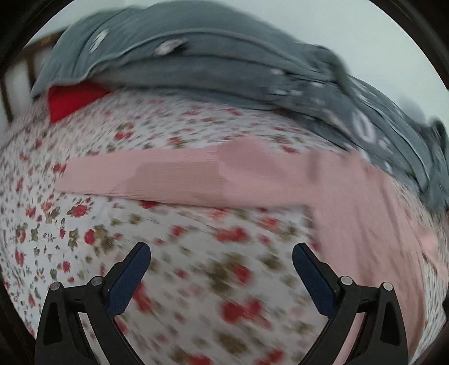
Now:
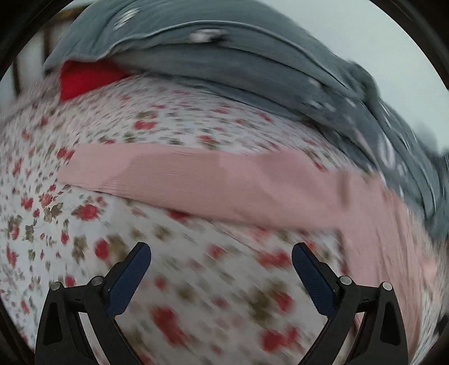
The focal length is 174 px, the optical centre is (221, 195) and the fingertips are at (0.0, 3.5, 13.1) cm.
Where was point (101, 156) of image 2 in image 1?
[88, 166]
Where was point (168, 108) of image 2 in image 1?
[144, 118]
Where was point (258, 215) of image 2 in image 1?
[216, 198]
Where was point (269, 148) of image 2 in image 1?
[233, 139]
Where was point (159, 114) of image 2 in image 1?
[136, 124]
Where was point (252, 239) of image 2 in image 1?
[210, 219]
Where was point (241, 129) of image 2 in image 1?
[208, 126]
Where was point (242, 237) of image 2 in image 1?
[201, 217]
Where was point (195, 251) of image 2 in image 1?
[161, 232]
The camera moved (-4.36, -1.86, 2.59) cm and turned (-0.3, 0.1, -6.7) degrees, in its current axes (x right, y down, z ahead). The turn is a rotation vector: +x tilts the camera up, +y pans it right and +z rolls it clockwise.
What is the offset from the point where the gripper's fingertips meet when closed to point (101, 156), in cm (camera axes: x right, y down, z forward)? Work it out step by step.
Same point in image 1: (88, 166)
Lens distortion: too large to triangulate
Depth ≈ 18.1 cm
Right of the camera ≈ -15.7 cm
Down from the camera ≈ -5.1 cm
Offset = (right, down, depth) - fingertips = (-15.7, -5.1, 18.1) - (0.0, 3.5, 13.1) = (-15.7, -8.6, 5.0) cm
Between the fingers? no
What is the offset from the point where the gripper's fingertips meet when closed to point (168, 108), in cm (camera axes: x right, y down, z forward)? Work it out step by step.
Same point in image 1: (144, 118)
Lens distortion: too large to triangulate
Depth ≈ 28.3 cm
Right of the camera ≈ -9.8 cm
Down from the camera ≈ -16.1 cm
Offset = (right, down, depth) - fingertips = (-9.8, -16.1, 28.3) - (0.0, 3.5, 13.1) = (-9.8, -19.6, 15.2) cm
Between the fingers? no
